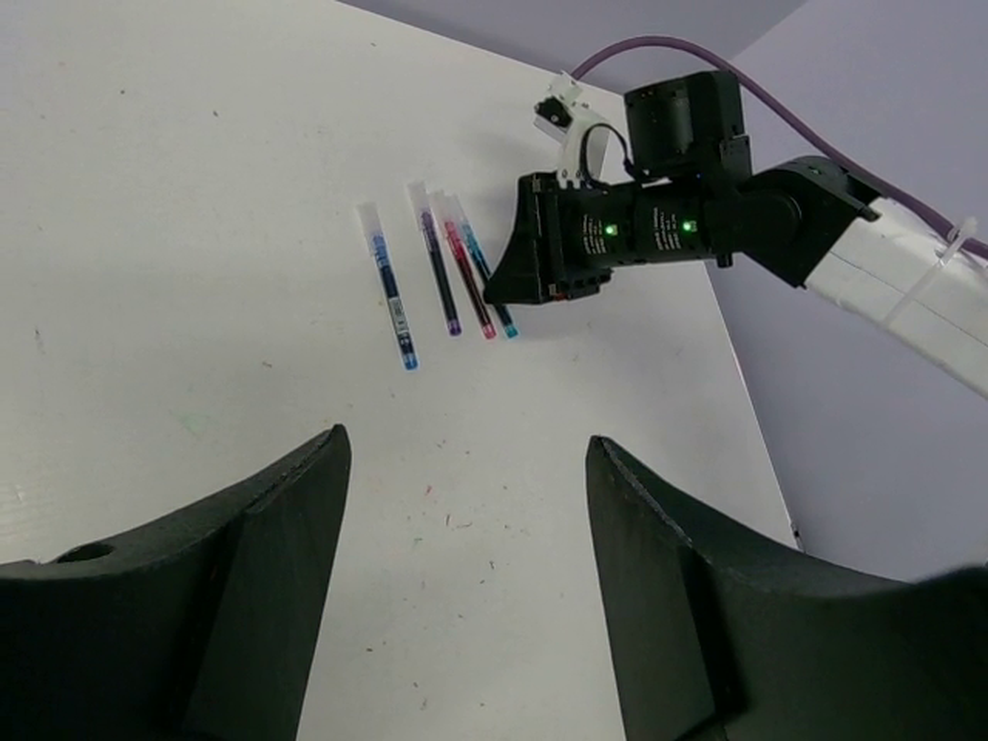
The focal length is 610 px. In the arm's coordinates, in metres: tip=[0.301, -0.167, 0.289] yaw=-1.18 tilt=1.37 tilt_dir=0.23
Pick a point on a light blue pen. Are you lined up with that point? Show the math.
Light blue pen: at (368, 212)
Where the gripper would land if it went straight down: (198, 561)
Error right in the image ≈ 0.072 m
Error up in the image ≈ 0.284 m
Image right, in the arm's axes = (cos(yaw), sin(yaw)) = (cos(-1.18), sin(-1.18)) = (0.381, -0.925)
Image up, in the arm's axes = (-sin(yaw), cos(yaw)) = (0.925, 0.381)
Move = error right × image right + error up × image up = 0.072 × (0.381, -0.925) + 0.284 × (0.925, 0.381) = (0.290, 0.042) m
New position = tip + move = (0.301, -0.167) + (0.290, 0.042) = (0.591, -0.125) m
Distance to move = √(0.290² + 0.042²) = 0.293 m
Lined up (within 0.02 m)? 0.293 ≥ 0.02, so no
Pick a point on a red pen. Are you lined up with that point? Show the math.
Red pen: at (437, 199)
Where the gripper would land if it went straight down: (198, 561)
Error right in the image ≈ 0.136 m
Error up in the image ≈ 0.329 m
Image right, in the arm's axes = (cos(yaw), sin(yaw)) = (cos(-1.18), sin(-1.18)) = (0.381, -0.925)
Image up, in the arm's axes = (-sin(yaw), cos(yaw)) = (0.925, 0.381)
Move = error right × image right + error up × image up = 0.136 × (0.381, -0.925) + 0.329 × (0.925, 0.381) = (0.356, 0.000) m
New position = tip + move = (0.301, -0.167) + (0.356, 0.000) = (0.657, -0.167) m
Distance to move = √(0.356² + 0.000²) = 0.356 m
Lined up (within 0.02 m)? 0.356 ≥ 0.02, so no
